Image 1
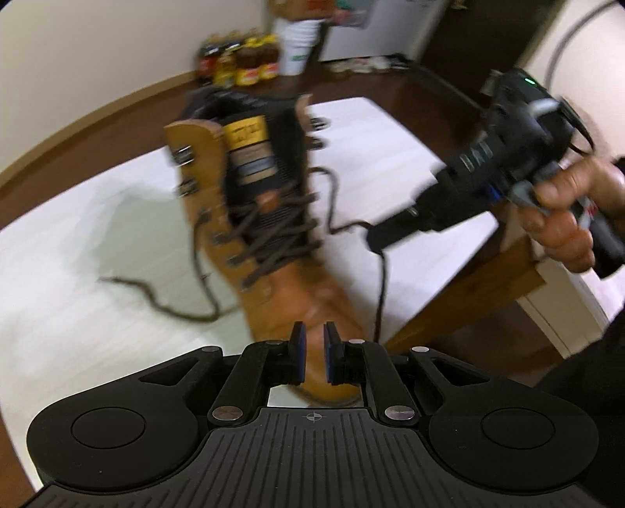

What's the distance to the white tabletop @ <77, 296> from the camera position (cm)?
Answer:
23.3 centimetres
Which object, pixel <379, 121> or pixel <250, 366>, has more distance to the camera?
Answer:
pixel <379, 121>
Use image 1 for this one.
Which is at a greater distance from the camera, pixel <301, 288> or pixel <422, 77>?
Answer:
pixel <422, 77>
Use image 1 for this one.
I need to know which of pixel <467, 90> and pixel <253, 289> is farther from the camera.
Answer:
pixel <467, 90>
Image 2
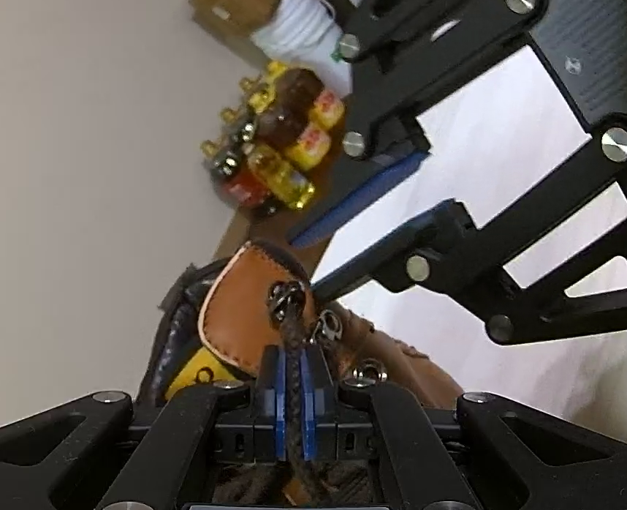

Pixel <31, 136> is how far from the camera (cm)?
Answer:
161.0 centimetres
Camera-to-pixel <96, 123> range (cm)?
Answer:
177.2 centimetres
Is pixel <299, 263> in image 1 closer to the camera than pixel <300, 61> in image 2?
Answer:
yes
